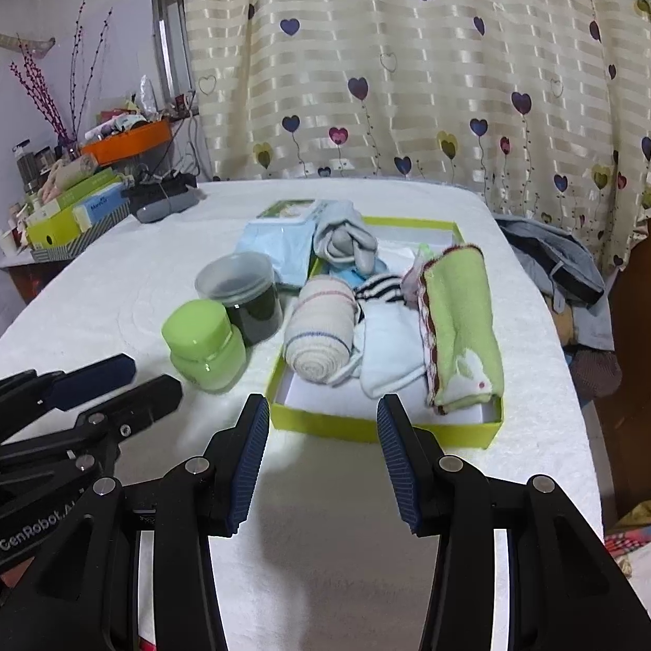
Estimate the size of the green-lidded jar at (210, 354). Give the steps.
Physical size ≈ 7.4 cm
Edges: (180, 306), (231, 387)
Size in the image = √((231 - 180)² + (387 - 306)²) = 96 px
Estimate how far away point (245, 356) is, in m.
0.26
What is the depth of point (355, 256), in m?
0.28
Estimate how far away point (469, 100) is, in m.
0.56
